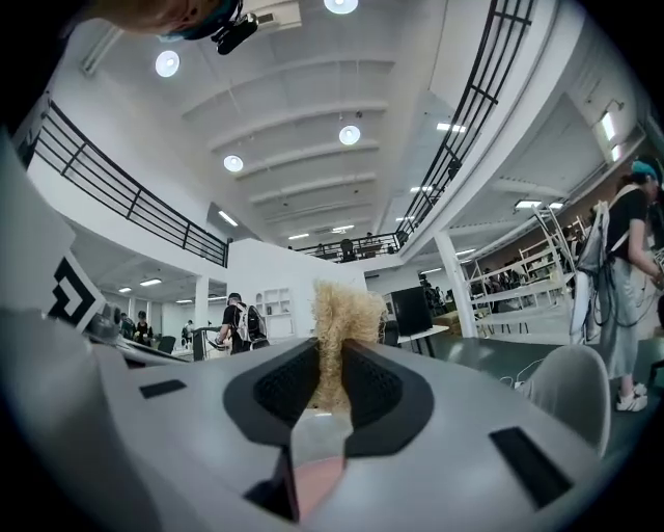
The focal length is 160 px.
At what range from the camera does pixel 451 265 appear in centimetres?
272.0

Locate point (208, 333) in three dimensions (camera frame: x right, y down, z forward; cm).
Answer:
(-242.7, 141.0, 241.7)

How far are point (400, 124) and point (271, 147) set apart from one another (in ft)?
11.687

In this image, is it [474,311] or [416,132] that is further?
[416,132]

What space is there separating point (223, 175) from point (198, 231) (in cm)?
204.2

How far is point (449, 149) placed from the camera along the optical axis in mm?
2129

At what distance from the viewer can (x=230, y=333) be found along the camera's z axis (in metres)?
1.526

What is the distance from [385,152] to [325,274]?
13.410 feet

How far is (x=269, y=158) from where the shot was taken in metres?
4.028

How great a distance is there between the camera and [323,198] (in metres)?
5.789

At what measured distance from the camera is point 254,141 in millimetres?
3464

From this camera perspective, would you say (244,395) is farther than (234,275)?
No

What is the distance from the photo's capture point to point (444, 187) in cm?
278.4

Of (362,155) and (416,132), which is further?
(362,155)

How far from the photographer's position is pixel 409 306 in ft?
4.744

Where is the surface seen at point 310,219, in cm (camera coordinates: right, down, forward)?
(-90.5, -174.8, 645.4)

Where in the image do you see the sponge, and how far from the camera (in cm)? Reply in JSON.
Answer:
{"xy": [338, 326], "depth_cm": 9.9}

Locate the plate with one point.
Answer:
(314, 487)

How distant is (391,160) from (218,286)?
6.279 m
